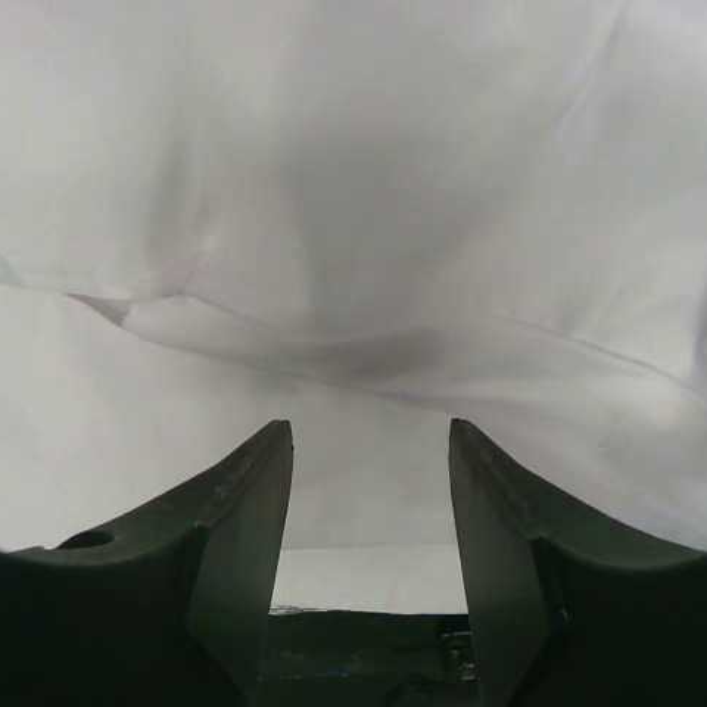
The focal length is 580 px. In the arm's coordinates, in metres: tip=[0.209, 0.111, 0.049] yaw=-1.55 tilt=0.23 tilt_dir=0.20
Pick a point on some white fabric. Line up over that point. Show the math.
White fabric: at (548, 221)
Where the gripper would land: (375, 359)
Error right in the picture ≈ 0.043 m
Error up in the picture ≈ 0.048 m
Picture right, in the arm's axes = (cos(yaw), sin(yaw)) = (cos(-1.55), sin(-1.55)) = (0.021, -1.000)
Picture up, in the arm's axes = (-sin(yaw), cos(yaw)) = (1.000, 0.021)
Move = error right * picture right + error up * picture up = 0.043 * (0.021, -1.000) + 0.048 * (1.000, 0.021) = (0.049, -0.042) m
Goal = tip + move = (0.209, 0.111) + (0.049, -0.042) = (0.258, 0.069) m
Distance to move = sqrt(0.049^2 + (-0.042)^2) = 0.065 m
Already lined up (within 0.02 m)? 0.065 >= 0.02, so no
